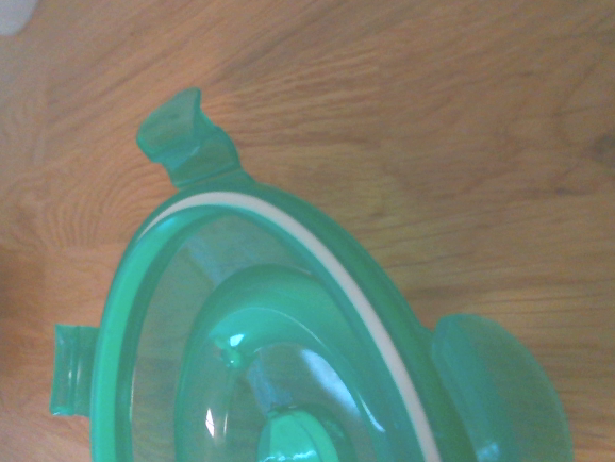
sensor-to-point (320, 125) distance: 8 inches
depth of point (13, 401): 15 inches
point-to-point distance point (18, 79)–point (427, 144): 12 inches
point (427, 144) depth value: 7 inches
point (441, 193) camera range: 7 inches
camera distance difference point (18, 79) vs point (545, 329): 9 inches
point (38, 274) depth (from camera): 14 inches
